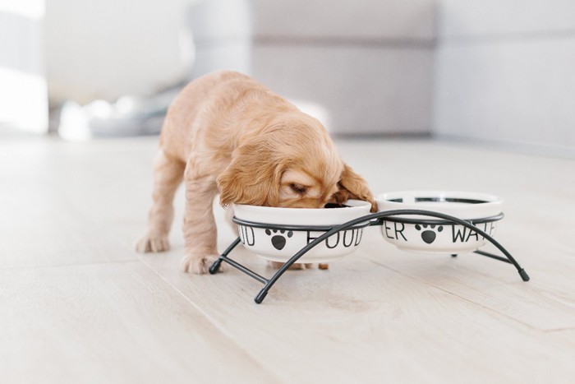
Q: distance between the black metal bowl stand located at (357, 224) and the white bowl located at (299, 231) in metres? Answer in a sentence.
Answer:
My estimate is 0.07 metres.
